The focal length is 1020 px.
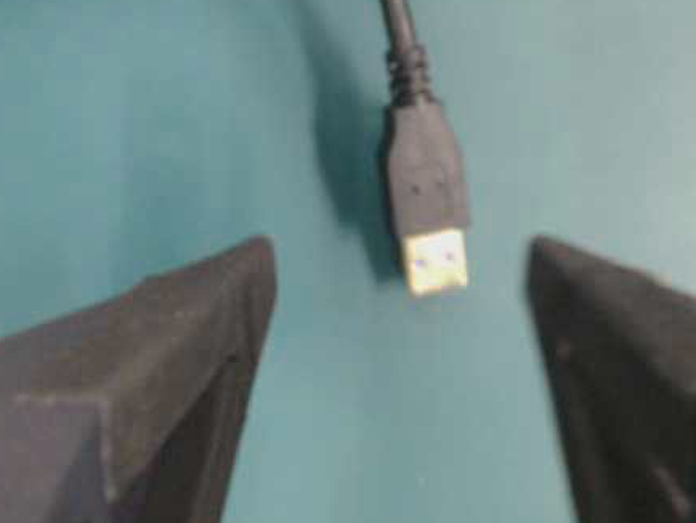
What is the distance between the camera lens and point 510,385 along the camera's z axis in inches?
8.95

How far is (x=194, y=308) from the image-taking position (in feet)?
0.458

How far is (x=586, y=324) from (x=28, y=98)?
13.1 cm

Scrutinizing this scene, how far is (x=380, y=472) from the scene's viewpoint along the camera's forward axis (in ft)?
0.734

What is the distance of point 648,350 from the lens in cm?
10.7

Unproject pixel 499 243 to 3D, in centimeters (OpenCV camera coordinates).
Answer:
(3.3, -0.4, 22.5)

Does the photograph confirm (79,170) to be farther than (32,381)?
Yes

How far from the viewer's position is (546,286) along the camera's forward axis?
14.6cm

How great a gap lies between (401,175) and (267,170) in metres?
0.034

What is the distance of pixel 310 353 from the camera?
0.721 ft

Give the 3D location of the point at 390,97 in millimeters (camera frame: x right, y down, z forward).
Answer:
(9, -35, 219)

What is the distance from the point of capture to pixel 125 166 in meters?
0.211

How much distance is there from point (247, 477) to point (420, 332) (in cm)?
4.8

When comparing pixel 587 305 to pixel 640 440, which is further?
pixel 587 305

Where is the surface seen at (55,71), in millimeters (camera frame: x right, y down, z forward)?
(-60, -39, 208)

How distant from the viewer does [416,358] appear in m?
0.224

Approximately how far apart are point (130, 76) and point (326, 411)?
8.2cm

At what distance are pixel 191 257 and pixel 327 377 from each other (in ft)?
0.128

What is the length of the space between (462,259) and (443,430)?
1.69 inches

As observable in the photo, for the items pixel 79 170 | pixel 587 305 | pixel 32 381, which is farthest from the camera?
pixel 79 170

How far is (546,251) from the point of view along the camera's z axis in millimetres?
155

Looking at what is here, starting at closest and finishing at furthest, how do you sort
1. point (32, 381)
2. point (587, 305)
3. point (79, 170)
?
point (32, 381) < point (587, 305) < point (79, 170)

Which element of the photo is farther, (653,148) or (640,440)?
(653,148)
